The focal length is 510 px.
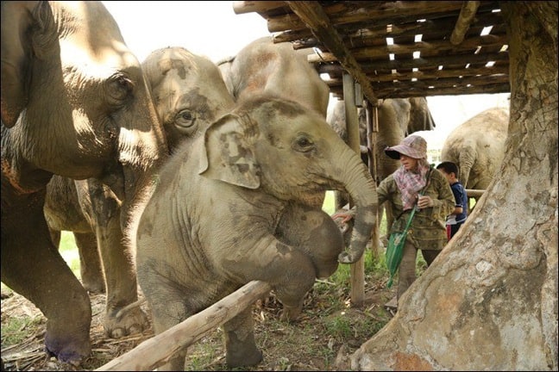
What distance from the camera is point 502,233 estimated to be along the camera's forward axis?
8.09 feet

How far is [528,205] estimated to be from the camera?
2430 millimetres

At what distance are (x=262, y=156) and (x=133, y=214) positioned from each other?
90 centimetres

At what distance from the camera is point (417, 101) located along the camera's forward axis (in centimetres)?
795

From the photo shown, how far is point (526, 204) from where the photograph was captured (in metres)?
2.44

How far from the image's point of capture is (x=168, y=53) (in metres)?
3.82

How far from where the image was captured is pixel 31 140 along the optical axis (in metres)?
2.75

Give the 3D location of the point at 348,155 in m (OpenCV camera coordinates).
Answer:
(0.35, -0.15, 2.53)

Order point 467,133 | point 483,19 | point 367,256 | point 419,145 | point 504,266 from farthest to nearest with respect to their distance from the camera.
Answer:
point 467,133
point 367,256
point 419,145
point 483,19
point 504,266

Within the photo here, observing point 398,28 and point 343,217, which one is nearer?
point 398,28

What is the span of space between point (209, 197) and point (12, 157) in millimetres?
1164

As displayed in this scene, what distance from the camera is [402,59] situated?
3.75 m

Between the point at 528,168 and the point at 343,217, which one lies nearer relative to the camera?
the point at 528,168

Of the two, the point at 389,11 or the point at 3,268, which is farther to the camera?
the point at 3,268

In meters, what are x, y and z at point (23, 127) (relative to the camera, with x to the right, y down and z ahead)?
(-1.39, -0.32, 2.76)

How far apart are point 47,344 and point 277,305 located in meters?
1.79

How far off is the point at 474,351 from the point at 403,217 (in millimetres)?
1559

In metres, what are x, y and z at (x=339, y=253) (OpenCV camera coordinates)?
(0.31, 0.35, 2.64)

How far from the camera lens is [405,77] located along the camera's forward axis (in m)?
4.25

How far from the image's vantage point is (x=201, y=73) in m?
3.67

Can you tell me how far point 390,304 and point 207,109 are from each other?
2.15 metres

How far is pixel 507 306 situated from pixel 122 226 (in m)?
2.18

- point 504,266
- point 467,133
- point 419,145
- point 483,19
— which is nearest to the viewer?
point 504,266
